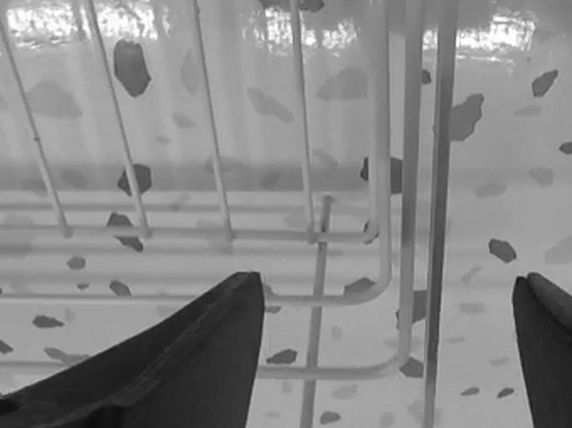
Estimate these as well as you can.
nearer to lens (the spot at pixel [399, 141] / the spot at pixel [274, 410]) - the spot at pixel [399, 141]
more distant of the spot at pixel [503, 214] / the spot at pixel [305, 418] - the spot at pixel [305, 418]
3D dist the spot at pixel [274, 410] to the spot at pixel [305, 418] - 1.5 cm
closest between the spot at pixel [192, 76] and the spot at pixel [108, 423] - the spot at pixel [108, 423]
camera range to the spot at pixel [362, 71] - 22.6 cm
